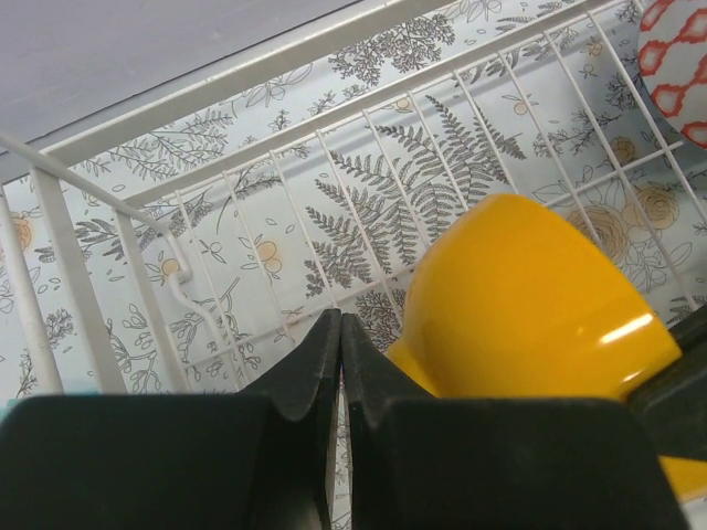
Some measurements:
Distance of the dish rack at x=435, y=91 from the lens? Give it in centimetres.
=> 27.0
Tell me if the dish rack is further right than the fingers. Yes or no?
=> yes
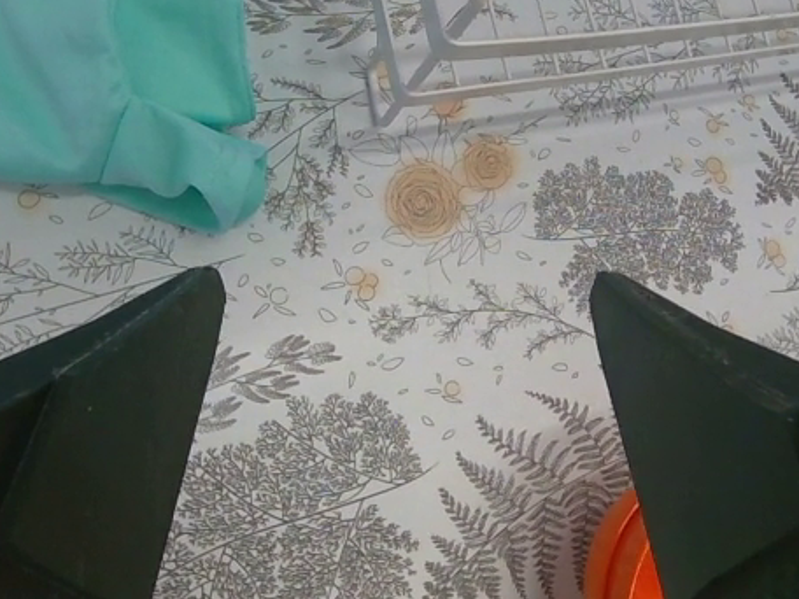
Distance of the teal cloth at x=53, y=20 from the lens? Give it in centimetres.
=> 27.3
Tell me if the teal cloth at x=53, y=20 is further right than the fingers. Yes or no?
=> no
